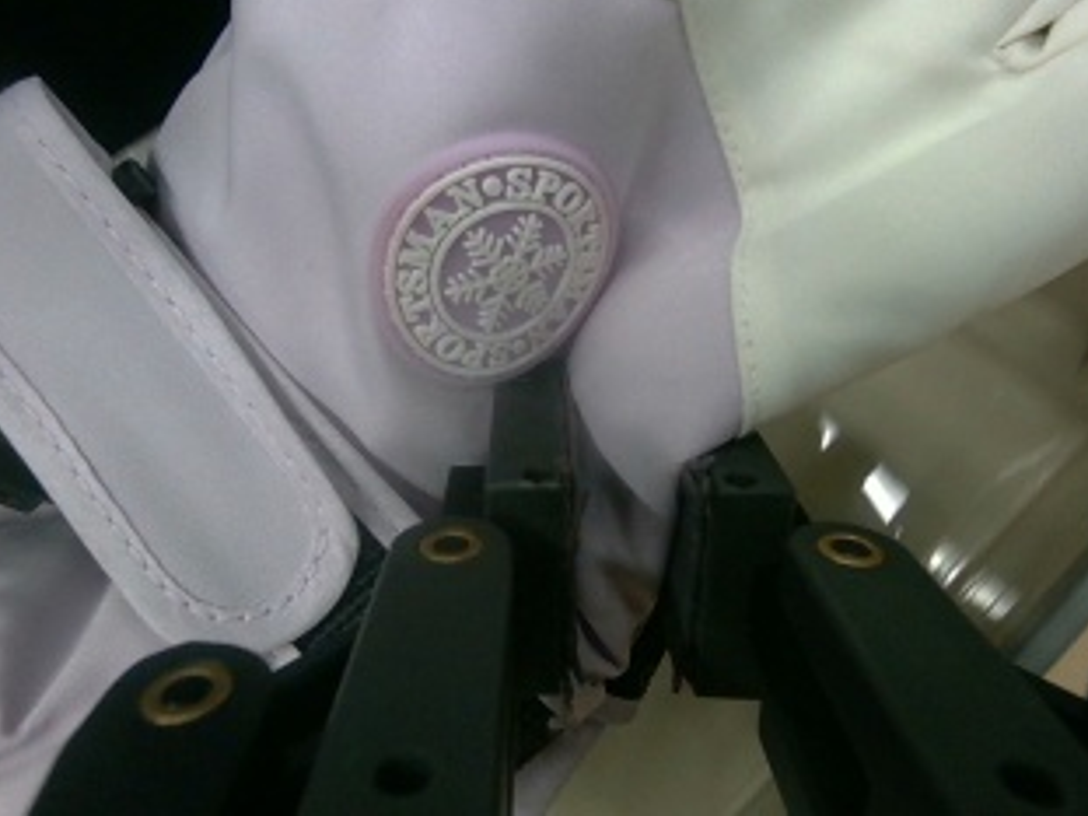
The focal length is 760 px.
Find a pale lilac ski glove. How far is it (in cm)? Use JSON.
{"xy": [313, 292], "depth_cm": 7.8}
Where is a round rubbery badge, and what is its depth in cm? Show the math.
Pixel: (498, 267)
Endpoints: (412, 346), (583, 175)
Apparent span = sqrt((583 - 412)^2 + (346 - 175)^2) = 242 px
True span: about 2.4 cm
Depth = focal length * true span / apparent span = 760 * 2.4 / 242 = 7.5 cm
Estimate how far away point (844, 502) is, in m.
0.205
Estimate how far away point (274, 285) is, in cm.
7.9
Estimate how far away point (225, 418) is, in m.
0.077
